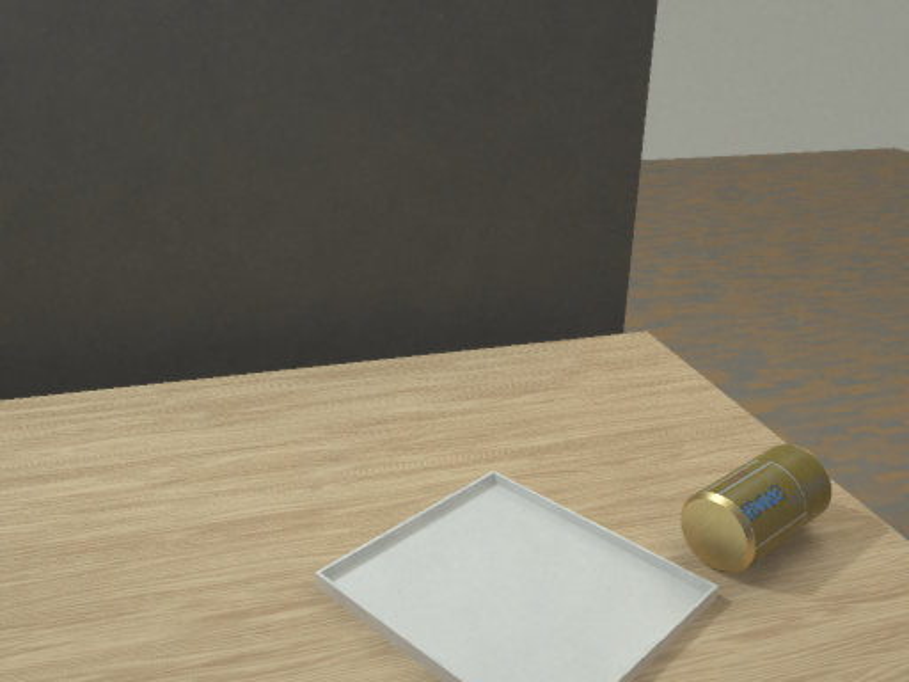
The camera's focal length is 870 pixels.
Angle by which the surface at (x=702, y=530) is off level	90°
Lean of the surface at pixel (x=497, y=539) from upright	90°
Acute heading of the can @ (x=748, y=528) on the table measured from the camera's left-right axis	41°
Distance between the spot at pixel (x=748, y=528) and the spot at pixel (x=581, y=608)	5.4 inches
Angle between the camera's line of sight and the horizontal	24°
